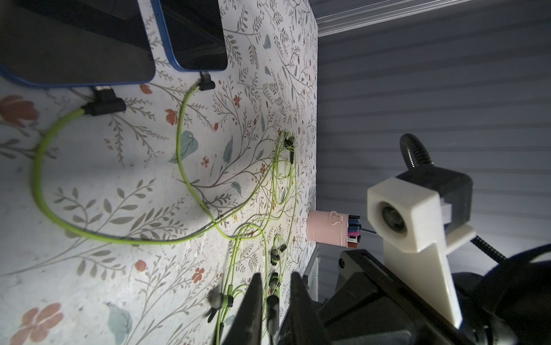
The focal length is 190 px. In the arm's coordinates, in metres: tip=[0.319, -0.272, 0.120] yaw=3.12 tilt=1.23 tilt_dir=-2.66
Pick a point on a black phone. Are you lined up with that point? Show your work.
Black phone: pixel (188, 19)
Spot straight below the gripper: (140, 251)
Offset right in the picture ~ 0.028 m
Offset up in the picture ~ 0.165 m
Picture right, in the arm's axes = (cos(yaw), sin(yaw)) = (cos(3.12), sin(3.12)) = (-1.000, 0.022)
Picture up, in the arm's axes = (-sin(yaw), cos(yaw)) = (-0.022, -1.000)
Move = offset right * picture right + offset up * picture up = 0.028 * (-1.000, 0.022) + 0.165 * (-0.022, -1.000) = (-0.032, -0.164) m
Goal = tip + move = (0.319, -0.272) + (-0.032, -0.164) = (0.287, -0.436) m
Distance to move = sqrt((-0.032)**2 + (-0.164)**2) = 0.167 m
Lined up (within 0.02 m)? 0.167 >= 0.02, so no
